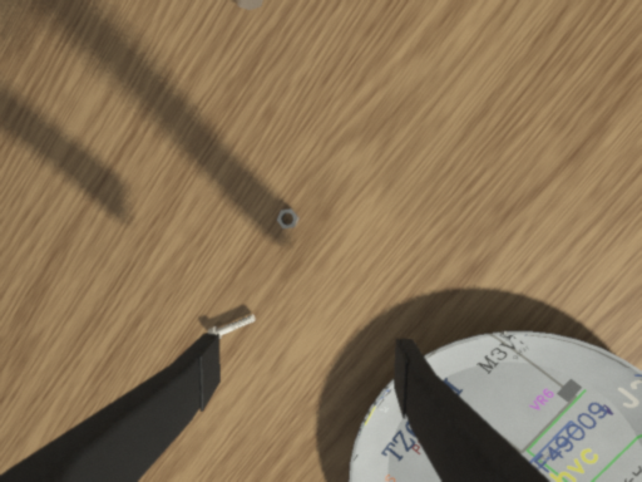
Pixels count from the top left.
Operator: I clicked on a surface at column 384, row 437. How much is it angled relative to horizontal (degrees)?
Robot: 25
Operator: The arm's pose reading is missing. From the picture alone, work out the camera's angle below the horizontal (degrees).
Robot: 80
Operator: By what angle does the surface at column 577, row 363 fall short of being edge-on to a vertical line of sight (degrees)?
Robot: 63
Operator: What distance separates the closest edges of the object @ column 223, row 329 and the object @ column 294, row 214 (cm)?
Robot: 5.0
